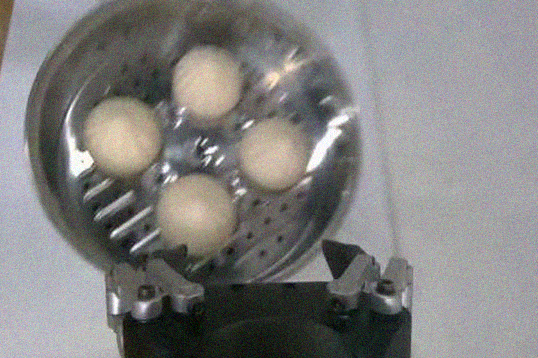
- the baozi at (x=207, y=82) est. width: 72 mm.
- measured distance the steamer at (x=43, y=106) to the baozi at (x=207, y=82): 150 mm.
